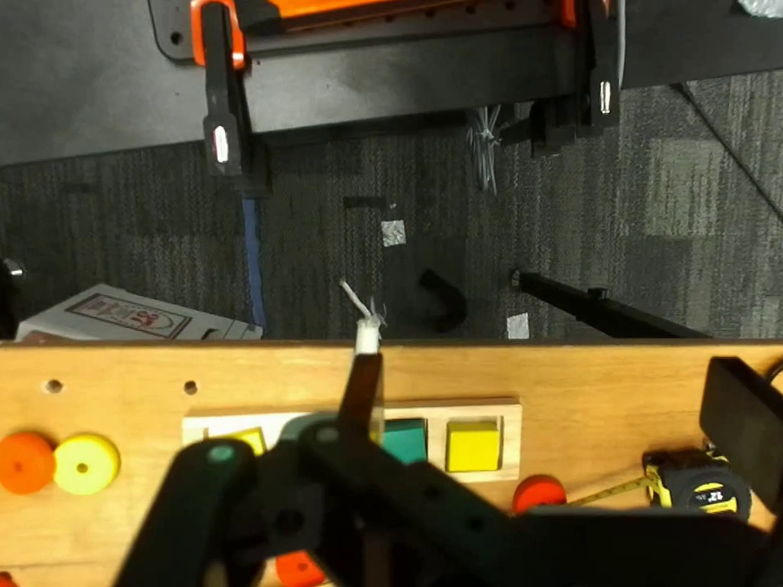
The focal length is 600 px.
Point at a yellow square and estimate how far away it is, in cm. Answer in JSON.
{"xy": [473, 451], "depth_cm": 39.0}
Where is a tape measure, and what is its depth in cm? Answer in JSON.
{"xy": [714, 488], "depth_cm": 40.1}
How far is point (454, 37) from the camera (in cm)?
37.5
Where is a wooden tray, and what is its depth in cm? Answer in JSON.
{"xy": [511, 448], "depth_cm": 39.8}
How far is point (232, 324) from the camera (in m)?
1.213
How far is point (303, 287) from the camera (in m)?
1.243
